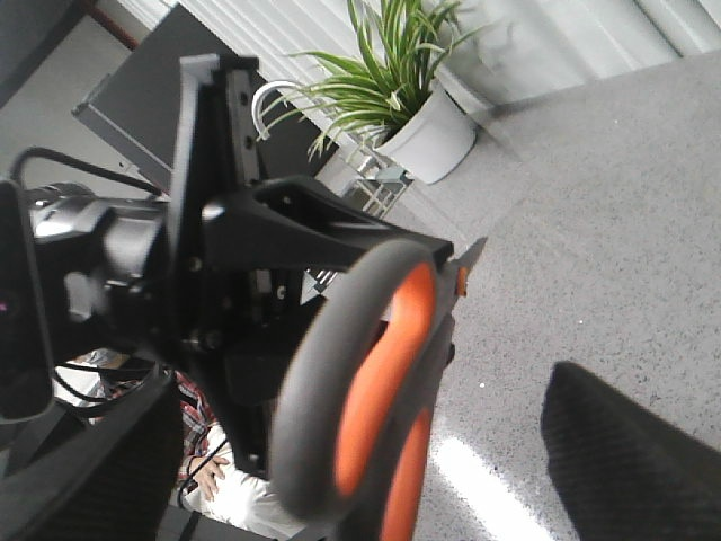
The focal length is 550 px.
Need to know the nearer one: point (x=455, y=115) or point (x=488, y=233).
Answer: point (x=488, y=233)
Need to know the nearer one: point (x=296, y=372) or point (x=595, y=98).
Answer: point (x=296, y=372)
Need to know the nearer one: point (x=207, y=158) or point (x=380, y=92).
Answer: point (x=207, y=158)
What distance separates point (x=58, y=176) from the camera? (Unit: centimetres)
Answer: 29.9
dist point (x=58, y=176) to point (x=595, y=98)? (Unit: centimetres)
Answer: 73.7
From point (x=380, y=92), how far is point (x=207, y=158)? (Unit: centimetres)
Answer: 95.0
